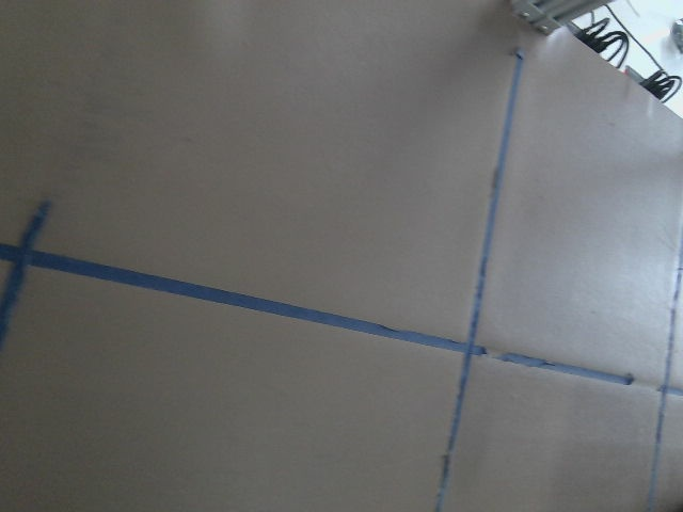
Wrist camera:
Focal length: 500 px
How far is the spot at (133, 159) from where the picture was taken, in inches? Roughly 14.2 in.
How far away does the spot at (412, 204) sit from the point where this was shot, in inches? It's roughly 20.6 in from the lens.
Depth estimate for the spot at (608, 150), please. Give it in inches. It's 27.1 in away.
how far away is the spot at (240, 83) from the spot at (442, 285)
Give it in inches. It's about 11.7 in.
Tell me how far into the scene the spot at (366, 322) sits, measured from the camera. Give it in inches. It's 19.2 in away.
